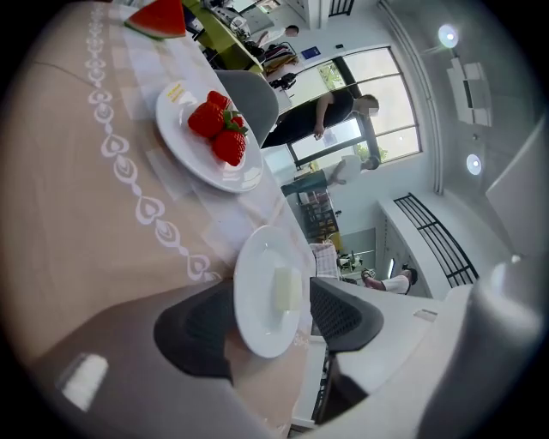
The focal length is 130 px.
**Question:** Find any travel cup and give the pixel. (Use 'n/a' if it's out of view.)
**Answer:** n/a

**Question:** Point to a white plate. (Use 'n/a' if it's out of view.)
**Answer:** column 257, row 330

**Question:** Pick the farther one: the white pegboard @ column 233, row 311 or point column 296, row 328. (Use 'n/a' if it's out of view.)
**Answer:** n/a

